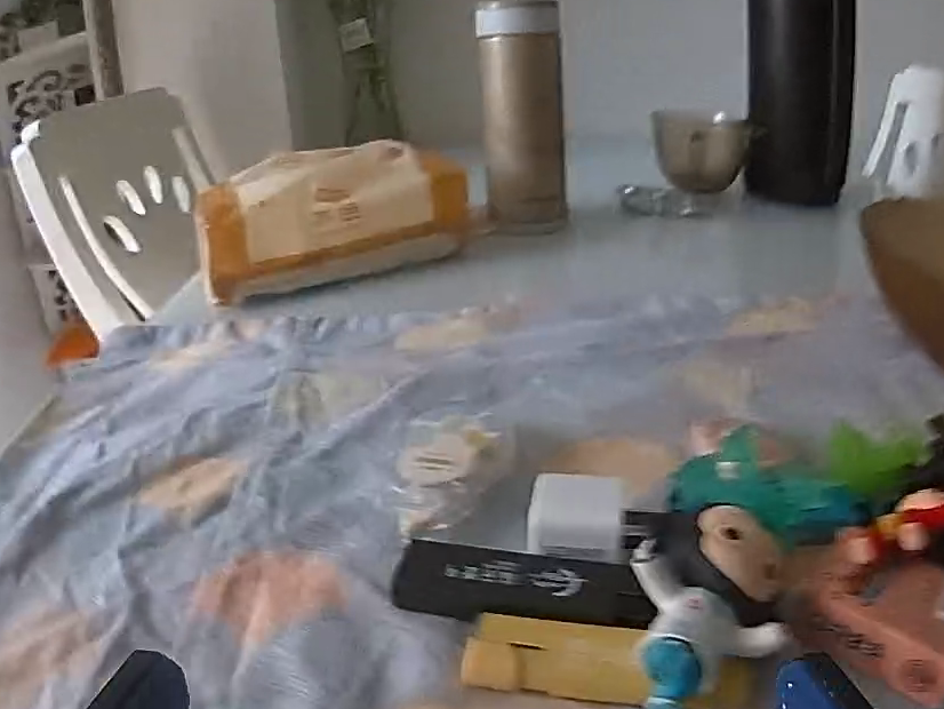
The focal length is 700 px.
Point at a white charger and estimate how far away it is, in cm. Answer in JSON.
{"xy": [572, 517], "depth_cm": 21.8}
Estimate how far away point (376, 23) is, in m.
0.877
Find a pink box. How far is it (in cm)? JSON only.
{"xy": [895, 635], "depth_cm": 17.0}
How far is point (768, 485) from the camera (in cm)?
21.5
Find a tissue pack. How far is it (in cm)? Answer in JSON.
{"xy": [328, 229], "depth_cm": 46.6}
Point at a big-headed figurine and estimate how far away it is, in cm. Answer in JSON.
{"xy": [712, 589], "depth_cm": 18.0}
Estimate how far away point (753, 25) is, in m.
0.581
